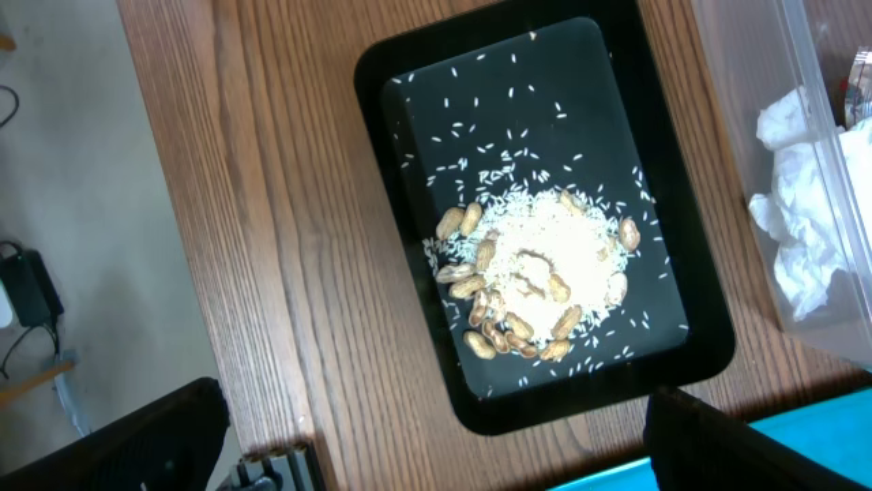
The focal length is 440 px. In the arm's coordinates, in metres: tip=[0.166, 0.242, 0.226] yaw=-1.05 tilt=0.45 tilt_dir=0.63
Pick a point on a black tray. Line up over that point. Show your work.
Black tray: at (586, 63)
Spot straight below the gripper: (451, 289)
Error right in the image ≈ 0.095 m
Error up in the image ≈ 0.163 m
Image right, in the arm's axes = (cos(yaw), sin(yaw)) = (cos(-1.05), sin(-1.05)) = (0.498, -0.867)
Image up, in the arm's axes = (-sin(yaw), cos(yaw)) = (0.867, 0.498)
Move = error right × image right + error up × image up = 0.095 × (0.498, -0.867) + 0.163 × (0.867, 0.498) = (0.189, -0.001) m
Goal = tip + move = (0.166, 0.242) + (0.189, -0.001) = (0.355, 0.241) m
Distance to move = √(0.189² + (-0.001)²) = 0.189 m
Lined up already (within 0.02 m)? 0.189 ≥ 0.02, so no
